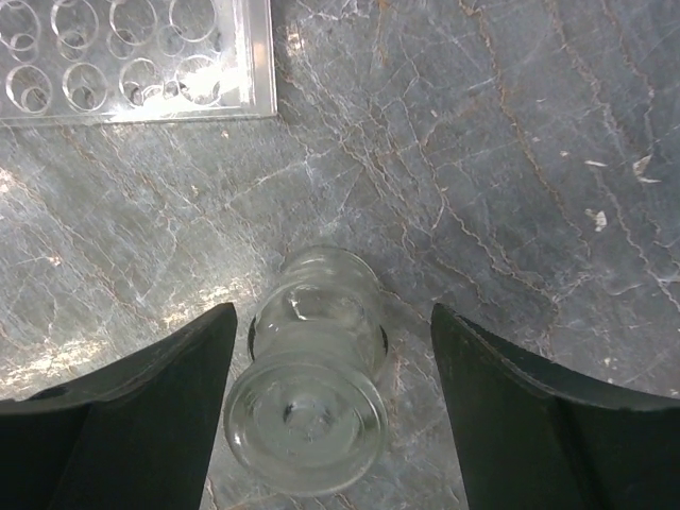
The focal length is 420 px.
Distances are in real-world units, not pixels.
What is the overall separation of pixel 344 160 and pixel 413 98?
3.5 cm

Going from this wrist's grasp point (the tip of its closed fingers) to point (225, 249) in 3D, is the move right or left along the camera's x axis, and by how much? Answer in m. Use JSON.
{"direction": "left", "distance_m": 0.046}

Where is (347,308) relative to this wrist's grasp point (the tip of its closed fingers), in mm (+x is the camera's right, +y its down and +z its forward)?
(5, -5, -26)

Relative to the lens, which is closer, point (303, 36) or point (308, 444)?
point (308, 444)

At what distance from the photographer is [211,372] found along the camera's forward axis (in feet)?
0.400

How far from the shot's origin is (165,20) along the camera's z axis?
0.506ft

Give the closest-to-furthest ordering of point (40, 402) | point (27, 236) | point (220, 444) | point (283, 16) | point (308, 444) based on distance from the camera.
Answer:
point (40, 402)
point (308, 444)
point (283, 16)
point (27, 236)
point (220, 444)

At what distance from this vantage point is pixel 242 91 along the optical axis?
160 millimetres

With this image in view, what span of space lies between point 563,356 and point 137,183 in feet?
0.651

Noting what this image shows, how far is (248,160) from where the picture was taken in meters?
0.168

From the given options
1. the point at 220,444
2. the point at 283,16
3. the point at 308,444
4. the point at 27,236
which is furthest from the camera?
the point at 220,444

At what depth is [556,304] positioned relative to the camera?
0.177 m

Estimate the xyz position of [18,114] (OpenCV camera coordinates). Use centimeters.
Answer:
(-12.9, -5.7, 16.6)

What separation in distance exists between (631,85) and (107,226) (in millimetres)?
217

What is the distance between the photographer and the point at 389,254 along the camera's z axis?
0.175m

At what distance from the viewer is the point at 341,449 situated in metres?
0.097

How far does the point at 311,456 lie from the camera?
0.323 ft

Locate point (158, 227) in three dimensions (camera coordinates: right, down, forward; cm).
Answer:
(-7.6, -1.2, 17.7)

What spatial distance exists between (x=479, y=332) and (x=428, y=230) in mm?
67

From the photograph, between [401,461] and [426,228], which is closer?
[426,228]

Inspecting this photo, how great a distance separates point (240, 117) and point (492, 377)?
131 millimetres

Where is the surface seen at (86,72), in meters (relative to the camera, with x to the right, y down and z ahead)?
(-0.098, -0.071, 0.160)

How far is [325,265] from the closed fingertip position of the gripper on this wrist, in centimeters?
2.1

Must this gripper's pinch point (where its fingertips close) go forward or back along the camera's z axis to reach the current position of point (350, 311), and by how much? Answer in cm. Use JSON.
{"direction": "back", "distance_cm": 2.6}

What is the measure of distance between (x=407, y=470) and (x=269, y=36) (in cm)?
20.1

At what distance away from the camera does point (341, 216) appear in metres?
0.172
